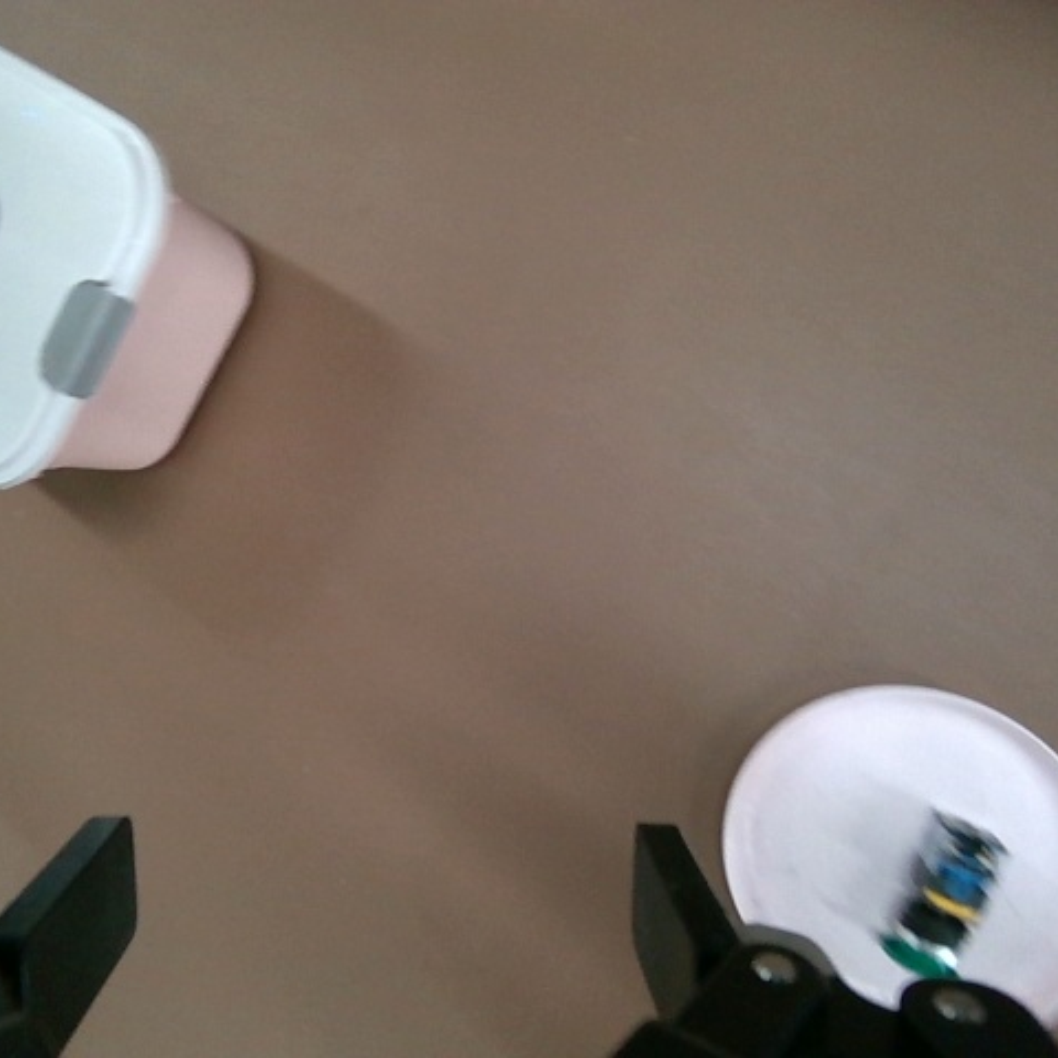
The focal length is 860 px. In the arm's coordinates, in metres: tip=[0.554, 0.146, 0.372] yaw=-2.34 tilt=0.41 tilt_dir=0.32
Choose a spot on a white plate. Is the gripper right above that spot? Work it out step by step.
White plate: pixel (836, 792)
Spot straight below the gripper: (651, 669)
Error right in the picture ~ 0.099 m
Error up in the picture ~ -0.065 m
Picture right, in the arm's axes = (cos(yaw), sin(yaw)) = (cos(-2.34), sin(-2.34)) = (-0.696, -0.718)
Picture up, in the arm's axes = (-sin(yaw), cos(yaw)) = (0.718, -0.696)
Move = error right * picture right + error up * picture up = 0.099 * (-0.696, -0.718) + (-0.065) * (0.718, -0.696) = (-0.116, -0.026) m
New position = tip + move = (0.554, 0.146) + (-0.116, -0.026) = (0.438, 0.120) m
Distance to move = sqrt((-0.116)**2 + (-0.026)**2) = 0.119 m
Lined up (within 0.02 m)? 0.119 >= 0.02, so no
